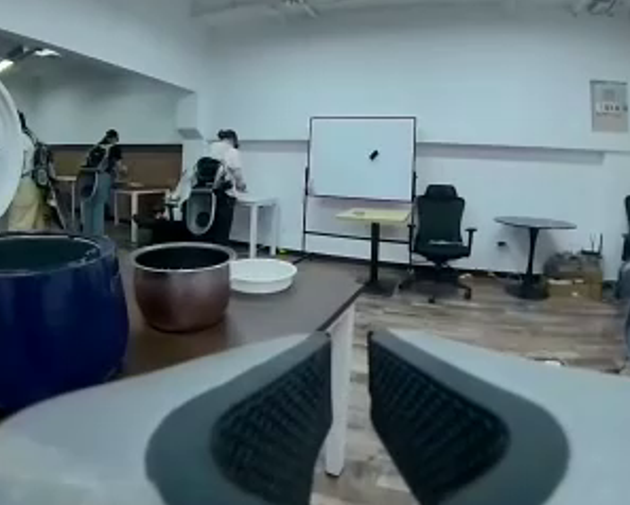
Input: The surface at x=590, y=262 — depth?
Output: 265 centimeters
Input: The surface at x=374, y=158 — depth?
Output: 320 centimeters
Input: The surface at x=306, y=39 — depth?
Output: 328 centimeters
